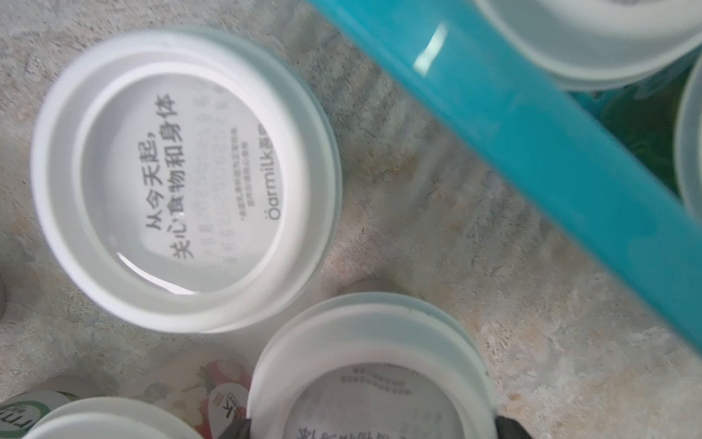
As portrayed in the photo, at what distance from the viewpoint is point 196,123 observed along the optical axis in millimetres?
88

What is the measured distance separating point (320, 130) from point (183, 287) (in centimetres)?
5.1

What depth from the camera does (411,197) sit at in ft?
0.521

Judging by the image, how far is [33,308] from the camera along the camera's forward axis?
18.2 cm

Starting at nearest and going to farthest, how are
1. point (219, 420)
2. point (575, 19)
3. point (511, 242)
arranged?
1. point (575, 19)
2. point (219, 420)
3. point (511, 242)

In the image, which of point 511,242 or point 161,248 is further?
point 511,242

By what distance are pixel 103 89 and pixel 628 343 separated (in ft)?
0.717

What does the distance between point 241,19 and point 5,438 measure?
0.181 m

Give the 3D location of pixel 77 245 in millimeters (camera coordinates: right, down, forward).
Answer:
(-65, 6, 89)

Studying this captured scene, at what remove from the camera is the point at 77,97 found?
0.279 ft

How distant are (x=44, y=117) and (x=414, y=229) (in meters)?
0.127

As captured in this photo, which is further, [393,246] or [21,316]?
[21,316]

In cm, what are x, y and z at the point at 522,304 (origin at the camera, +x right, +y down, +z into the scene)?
(8.1, 3.8, 16.0)

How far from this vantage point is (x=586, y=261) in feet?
0.505

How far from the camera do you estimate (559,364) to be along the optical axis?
16.1 centimetres

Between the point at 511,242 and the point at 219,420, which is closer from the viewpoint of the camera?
the point at 219,420

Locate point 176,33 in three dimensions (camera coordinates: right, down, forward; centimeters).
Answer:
(-3.8, -3.8, 8.1)

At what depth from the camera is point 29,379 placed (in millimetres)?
187

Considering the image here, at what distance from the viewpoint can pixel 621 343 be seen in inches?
6.18

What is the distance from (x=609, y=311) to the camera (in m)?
0.156

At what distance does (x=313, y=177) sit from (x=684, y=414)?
0.212m

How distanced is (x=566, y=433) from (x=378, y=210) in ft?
0.457

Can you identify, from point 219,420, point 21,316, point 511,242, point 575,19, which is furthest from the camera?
point 21,316
